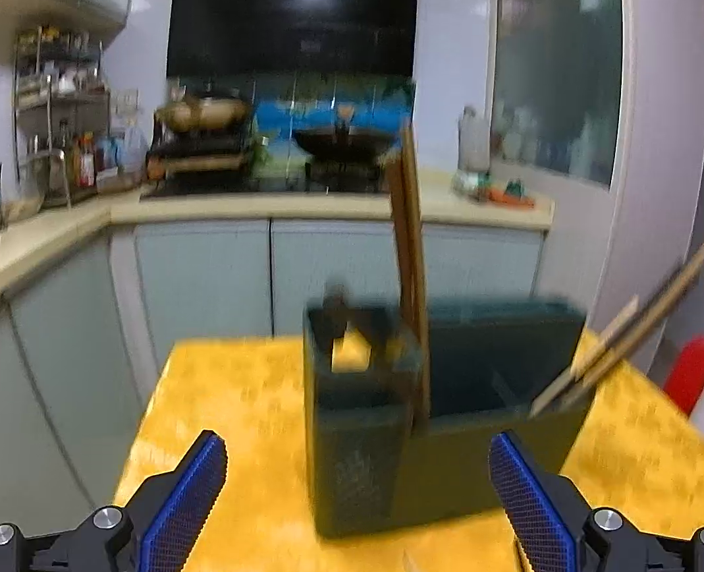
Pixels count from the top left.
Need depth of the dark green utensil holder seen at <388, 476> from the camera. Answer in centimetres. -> 23.9 cm
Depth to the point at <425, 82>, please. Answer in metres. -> 1.398 m
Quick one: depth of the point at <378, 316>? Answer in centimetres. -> 27.0 cm
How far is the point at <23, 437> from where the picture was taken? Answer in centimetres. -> 52.1 cm
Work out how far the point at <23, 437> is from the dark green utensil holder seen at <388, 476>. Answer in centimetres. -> 70.1 cm
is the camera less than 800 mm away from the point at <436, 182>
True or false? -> False
